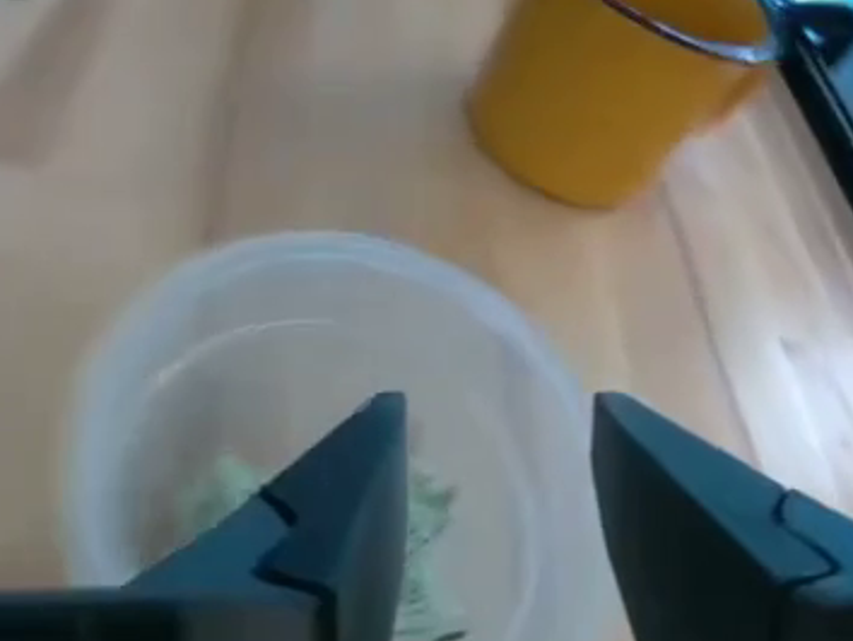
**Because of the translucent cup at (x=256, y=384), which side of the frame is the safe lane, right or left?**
Right.

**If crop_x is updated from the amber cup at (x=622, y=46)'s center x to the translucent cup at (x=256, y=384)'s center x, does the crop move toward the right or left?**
Left.

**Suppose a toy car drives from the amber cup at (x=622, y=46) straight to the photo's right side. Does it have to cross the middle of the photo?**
No.

